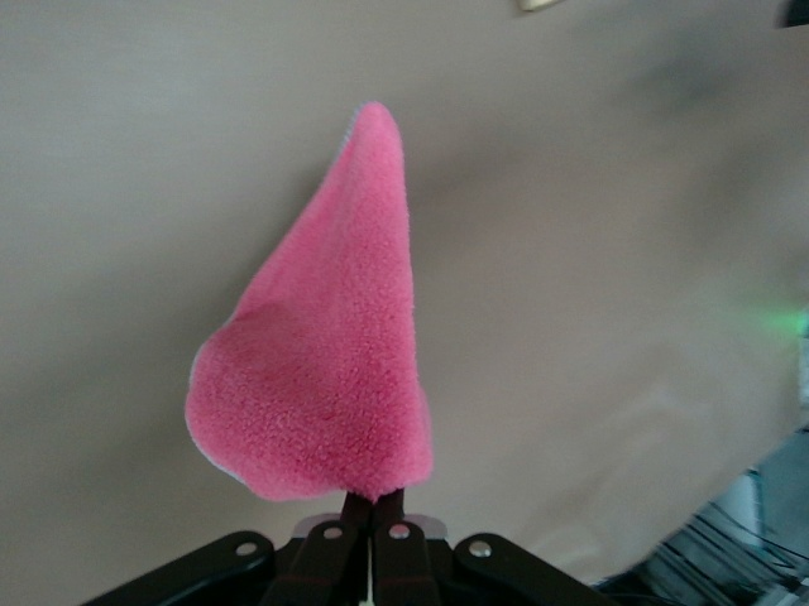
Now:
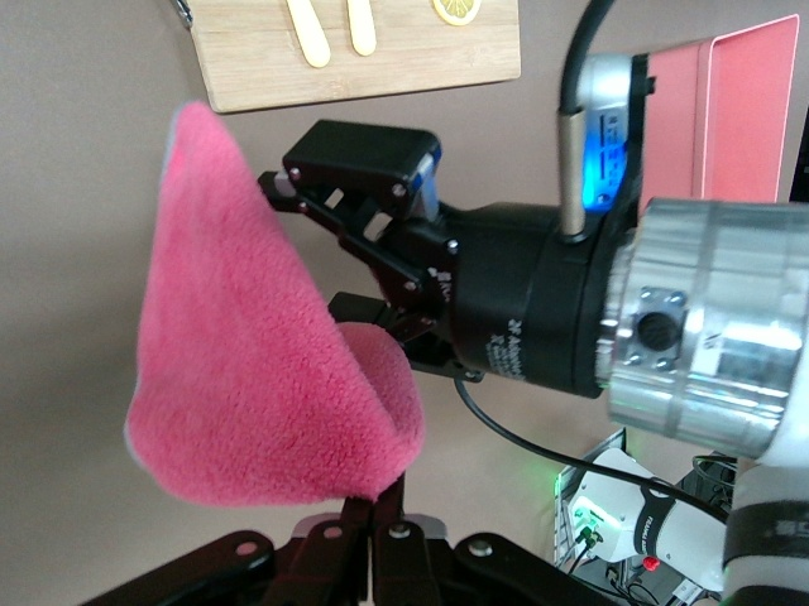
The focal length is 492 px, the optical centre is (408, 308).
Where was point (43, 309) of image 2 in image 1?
[434, 181]
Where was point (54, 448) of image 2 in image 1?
[446, 284]
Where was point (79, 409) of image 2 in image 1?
[457, 254]
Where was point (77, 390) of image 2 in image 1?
[456, 240]
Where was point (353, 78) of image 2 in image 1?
out of view
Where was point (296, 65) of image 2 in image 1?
out of view
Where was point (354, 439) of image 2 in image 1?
moved
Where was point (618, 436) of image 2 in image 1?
out of view
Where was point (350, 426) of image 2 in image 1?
moved
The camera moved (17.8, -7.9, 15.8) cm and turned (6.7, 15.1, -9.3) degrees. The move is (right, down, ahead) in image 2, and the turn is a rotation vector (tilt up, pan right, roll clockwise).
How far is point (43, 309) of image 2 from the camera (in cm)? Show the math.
Same point in image 1: (434, 181)
Lens distortion: small
Without the rotation = (434, 181) rotated by (-6.7, -15.1, 9.3) degrees = (320, 235)
Disparity in x = 320 − 43 = 277 px
Pixels from centre = 320 − 408 = -88 px
Depth = (focal length × move right − pixels from centre × move ahead) / disparity = (492 × 17.8 − (-88) × 15.8) / 277 = (8757.6 − (-1390.4)) / 277 = 10148 / 277 = 36.6 cm
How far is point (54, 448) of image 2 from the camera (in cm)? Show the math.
Same point in image 1: (446, 284)
Lens distortion: small
Without the rotation = (446, 284) rotated by (-6.7, -15.1, 9.3) degrees = (314, 338)
Disparity in x = 314 − 54 = 260 px
Pixels from centre = 314 − 408 = -94 px
Depth = (focal length × move right − pixels from centre × move ahead) / disparity = (492 × 17.8 − (-94) × 15.8) / 260 = (8757.6 − (-1485.2)) / 260 = 10242.8 / 260 = 39.4 cm
